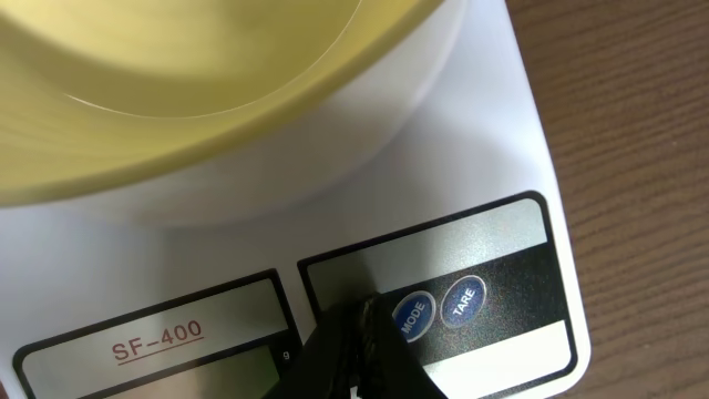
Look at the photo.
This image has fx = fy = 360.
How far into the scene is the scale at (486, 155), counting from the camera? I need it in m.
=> 0.094 meters
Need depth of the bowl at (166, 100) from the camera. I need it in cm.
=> 8.5 centimeters
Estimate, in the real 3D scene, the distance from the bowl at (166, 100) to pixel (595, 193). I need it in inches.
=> 5.2 inches
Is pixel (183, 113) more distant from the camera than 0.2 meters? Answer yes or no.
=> no
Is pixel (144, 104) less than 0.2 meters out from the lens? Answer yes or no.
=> yes
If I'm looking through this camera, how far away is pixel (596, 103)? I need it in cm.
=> 11.9 centimeters
